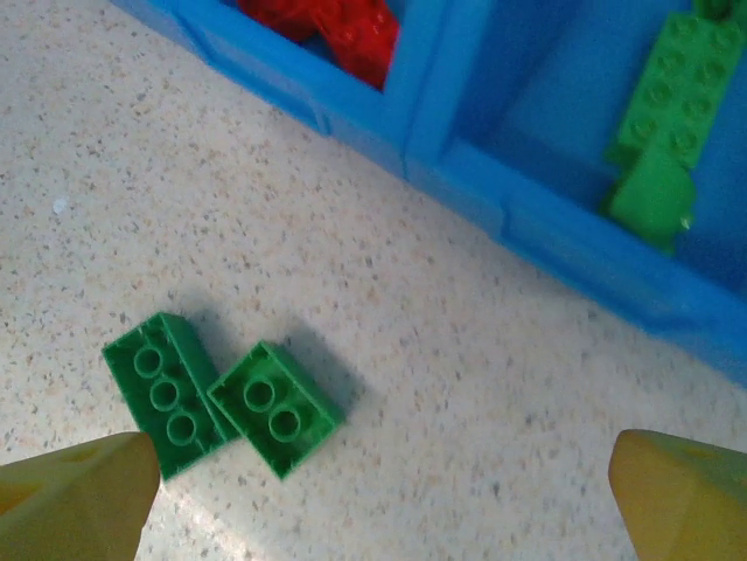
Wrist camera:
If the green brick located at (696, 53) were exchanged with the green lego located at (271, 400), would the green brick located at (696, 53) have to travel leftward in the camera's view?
yes
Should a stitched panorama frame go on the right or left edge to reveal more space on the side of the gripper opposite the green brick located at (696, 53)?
left
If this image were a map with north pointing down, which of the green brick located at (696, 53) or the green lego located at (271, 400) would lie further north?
the green lego
